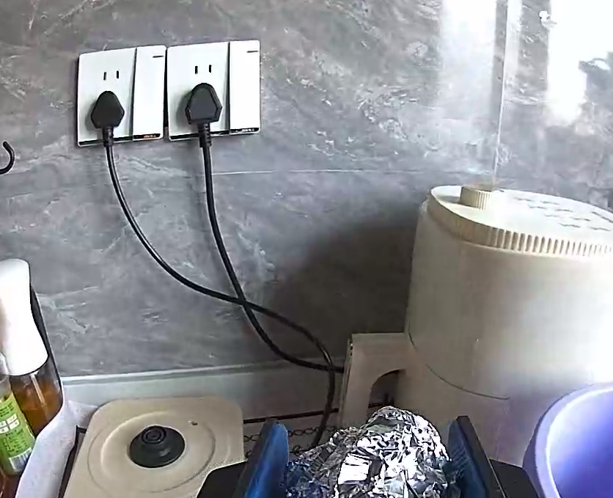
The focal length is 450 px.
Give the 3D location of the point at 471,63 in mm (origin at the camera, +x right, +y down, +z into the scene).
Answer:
(168, -205, 432)

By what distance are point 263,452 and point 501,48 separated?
484mm

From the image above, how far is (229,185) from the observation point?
0.432 metres

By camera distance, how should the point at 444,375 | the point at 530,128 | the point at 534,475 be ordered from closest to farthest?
the point at 534,475 < the point at 444,375 < the point at 530,128

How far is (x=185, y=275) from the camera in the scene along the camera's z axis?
0.450 metres

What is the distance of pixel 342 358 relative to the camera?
504mm

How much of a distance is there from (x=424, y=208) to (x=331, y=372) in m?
0.218

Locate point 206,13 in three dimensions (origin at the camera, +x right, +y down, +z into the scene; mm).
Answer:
(-99, -223, 378)

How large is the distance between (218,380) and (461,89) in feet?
1.340

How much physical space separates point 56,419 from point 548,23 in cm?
69.5

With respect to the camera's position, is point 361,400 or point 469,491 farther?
point 361,400

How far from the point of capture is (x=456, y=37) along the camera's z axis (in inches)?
16.60

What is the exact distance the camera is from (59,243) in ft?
1.360

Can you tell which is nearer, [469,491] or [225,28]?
[469,491]

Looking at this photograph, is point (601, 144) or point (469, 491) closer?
point (469, 491)

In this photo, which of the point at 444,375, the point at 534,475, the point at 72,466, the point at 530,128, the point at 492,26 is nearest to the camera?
the point at 534,475

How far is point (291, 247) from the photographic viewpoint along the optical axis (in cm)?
46.1

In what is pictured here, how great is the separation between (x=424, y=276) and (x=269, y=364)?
0.224 metres

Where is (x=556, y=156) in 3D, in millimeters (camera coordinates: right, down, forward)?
(295, -122, 479)

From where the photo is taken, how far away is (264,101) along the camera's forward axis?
1.358 ft

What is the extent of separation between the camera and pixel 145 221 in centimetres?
42.7

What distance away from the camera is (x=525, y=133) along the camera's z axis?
465mm

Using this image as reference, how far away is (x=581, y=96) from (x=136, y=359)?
608 mm
